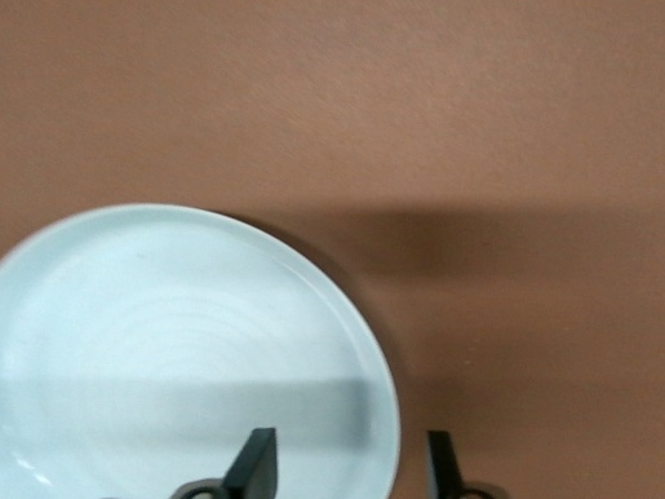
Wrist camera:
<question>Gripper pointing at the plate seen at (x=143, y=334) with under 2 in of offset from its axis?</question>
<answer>No.</answer>
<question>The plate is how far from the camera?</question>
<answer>8.4 in.</answer>
